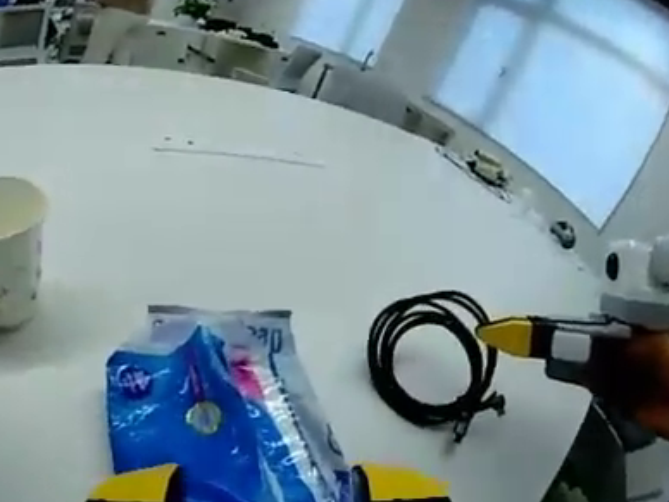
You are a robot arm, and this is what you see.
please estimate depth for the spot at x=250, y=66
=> 299.7 centimeters
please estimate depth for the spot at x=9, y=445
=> 10.8 centimeters
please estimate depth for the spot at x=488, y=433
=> 28.0 centimeters
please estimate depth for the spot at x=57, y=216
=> 25.5 centimeters
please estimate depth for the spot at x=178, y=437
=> 14.1 centimeters
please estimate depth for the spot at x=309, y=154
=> 64.6 centimeters
